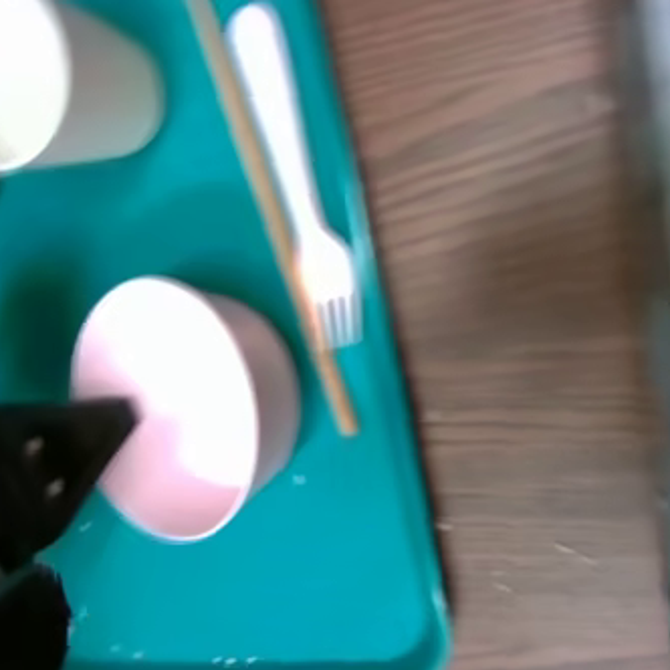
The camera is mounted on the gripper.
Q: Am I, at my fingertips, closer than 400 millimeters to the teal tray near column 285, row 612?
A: yes
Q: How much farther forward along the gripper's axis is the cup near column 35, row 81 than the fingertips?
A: 19.5 centimeters
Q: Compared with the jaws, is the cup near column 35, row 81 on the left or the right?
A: left
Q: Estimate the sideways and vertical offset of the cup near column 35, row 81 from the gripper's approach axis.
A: 12.9 centimeters to the left, then 6.5 centimeters up
